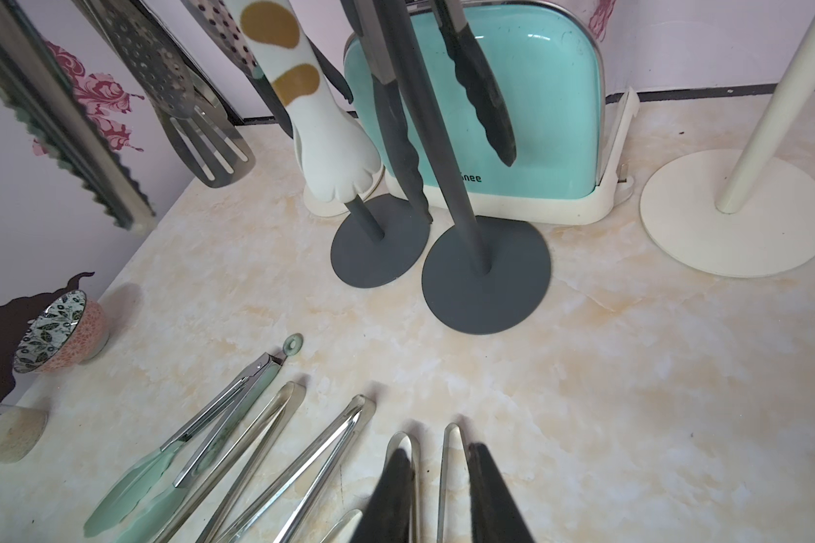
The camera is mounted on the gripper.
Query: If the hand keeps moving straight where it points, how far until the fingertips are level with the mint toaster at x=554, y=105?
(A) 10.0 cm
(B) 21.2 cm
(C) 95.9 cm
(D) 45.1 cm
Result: B
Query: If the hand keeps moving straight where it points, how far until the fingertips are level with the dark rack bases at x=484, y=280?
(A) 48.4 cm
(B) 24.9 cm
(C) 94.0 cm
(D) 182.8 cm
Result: B
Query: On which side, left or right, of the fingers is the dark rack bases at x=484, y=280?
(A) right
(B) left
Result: A
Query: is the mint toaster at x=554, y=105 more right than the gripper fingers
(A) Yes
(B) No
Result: A
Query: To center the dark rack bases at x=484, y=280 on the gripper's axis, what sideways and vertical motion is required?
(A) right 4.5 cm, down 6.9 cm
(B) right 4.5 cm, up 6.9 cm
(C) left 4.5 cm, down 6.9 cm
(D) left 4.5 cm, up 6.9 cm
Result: A
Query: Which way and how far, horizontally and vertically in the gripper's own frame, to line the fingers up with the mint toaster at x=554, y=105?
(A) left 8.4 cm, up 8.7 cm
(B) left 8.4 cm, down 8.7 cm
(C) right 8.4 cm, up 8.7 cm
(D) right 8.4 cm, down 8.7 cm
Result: C
